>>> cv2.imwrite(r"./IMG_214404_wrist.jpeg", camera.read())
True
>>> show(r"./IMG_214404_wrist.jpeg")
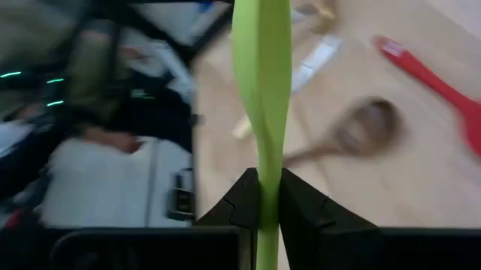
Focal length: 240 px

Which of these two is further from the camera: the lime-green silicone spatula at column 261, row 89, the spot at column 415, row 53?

The spot at column 415, row 53, it's more distant.

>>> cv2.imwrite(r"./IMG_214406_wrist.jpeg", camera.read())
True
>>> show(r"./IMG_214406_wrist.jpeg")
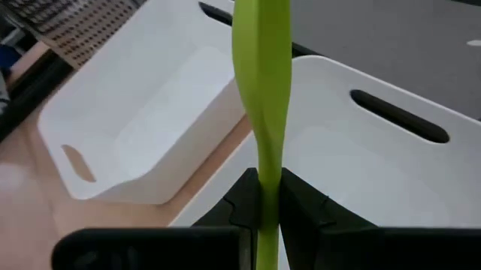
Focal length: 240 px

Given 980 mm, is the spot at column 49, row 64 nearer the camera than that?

Yes.

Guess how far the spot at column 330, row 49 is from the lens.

242 mm from the camera.

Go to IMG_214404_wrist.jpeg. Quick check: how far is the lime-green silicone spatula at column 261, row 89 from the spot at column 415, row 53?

Just about 273 mm.

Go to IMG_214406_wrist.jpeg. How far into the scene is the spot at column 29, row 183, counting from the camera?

Estimated at 327 mm.

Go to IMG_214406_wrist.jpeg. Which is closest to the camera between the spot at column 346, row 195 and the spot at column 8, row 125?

The spot at column 346, row 195 sits closer.

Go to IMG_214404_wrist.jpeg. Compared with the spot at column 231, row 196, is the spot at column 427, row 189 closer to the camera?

No.

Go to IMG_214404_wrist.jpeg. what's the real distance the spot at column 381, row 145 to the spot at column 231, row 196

Best guess: 221 mm.

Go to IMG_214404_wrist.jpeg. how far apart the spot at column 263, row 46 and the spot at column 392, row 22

Somewhere around 310 mm.

